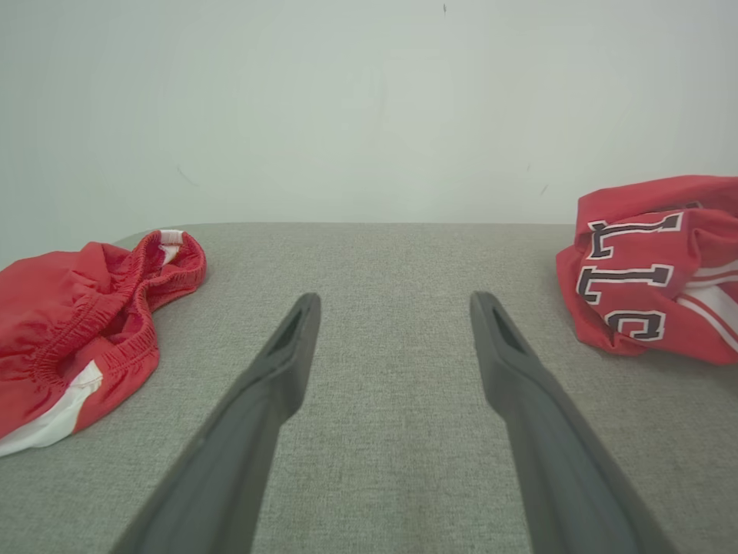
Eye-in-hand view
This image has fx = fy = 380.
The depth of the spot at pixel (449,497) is 176 mm.
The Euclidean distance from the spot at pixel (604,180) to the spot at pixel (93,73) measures 817 mm.
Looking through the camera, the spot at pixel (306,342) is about 94 mm away.
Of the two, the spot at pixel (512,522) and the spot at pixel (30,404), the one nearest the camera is the spot at pixel (512,522).
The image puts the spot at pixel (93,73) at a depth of 574 mm.
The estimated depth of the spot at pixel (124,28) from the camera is 547 mm.
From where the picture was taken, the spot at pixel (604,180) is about 603 mm away.
